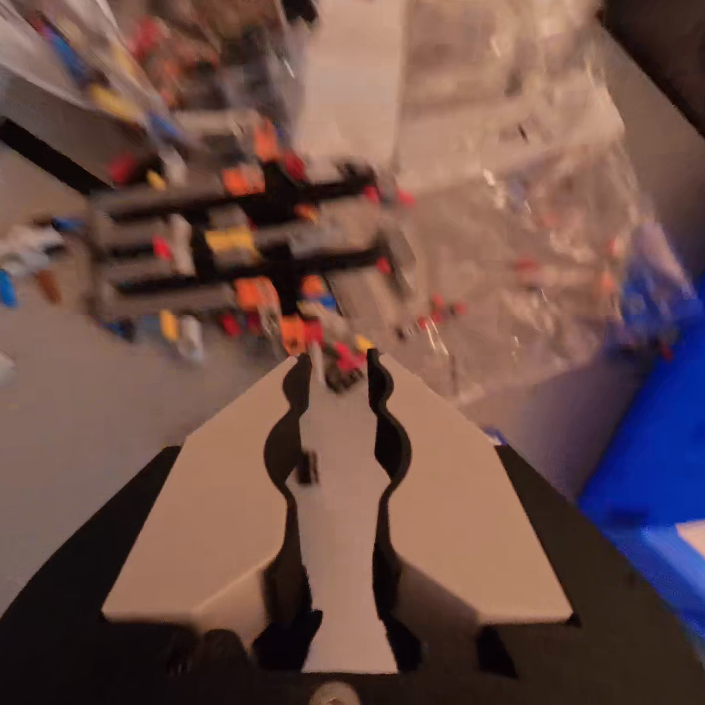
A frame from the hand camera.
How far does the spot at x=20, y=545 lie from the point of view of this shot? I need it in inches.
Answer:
6.2 in.
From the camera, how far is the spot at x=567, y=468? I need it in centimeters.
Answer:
24.0 cm.
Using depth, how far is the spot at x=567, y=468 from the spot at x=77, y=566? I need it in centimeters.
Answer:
23.8 cm.
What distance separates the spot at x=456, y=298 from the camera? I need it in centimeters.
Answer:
24.0 cm.
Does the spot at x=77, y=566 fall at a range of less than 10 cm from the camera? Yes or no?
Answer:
Yes.
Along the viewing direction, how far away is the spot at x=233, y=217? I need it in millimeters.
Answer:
191 mm.
